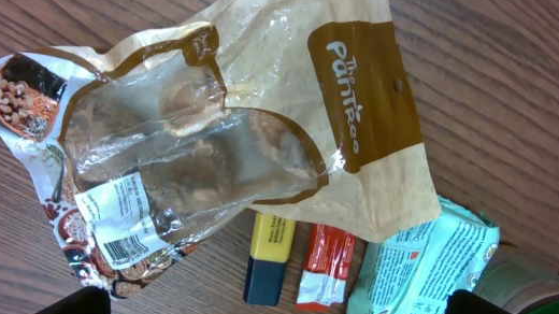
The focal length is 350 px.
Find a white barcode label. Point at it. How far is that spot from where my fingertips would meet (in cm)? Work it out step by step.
Where the fingertips would meet: at (278, 306), depth ≈ 9.5 cm
White barcode label: at (114, 204), depth ≈ 18.1 cm
Ahead = object depth − fingertip depth = 18.1 − 9.5 = 8.6 cm
Right of the fingertips ≈ -8.6 cm
Down from the fingertips ≈ -2.1 cm
Distance = √(ahead² + right² + down²) = √(8.6² + (-8.6)² + (-2.1)²) = 12.3 cm
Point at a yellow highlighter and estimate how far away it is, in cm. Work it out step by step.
Pixel: (274, 228)
Opposite edges: (250, 257), (286, 263)
Size in pixels = √((286 − 250)² + (263 − 257)²) = 36 px
Physical size ≈ 2.3 cm
Depth = focal length × physical size / size in pixels = 350 × 2.3 / 36 = 22.4 cm
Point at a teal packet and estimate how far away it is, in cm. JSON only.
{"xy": [427, 263], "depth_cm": 21.3}
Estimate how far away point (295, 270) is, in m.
0.240
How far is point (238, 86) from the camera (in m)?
0.171
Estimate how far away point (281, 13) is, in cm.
16.3
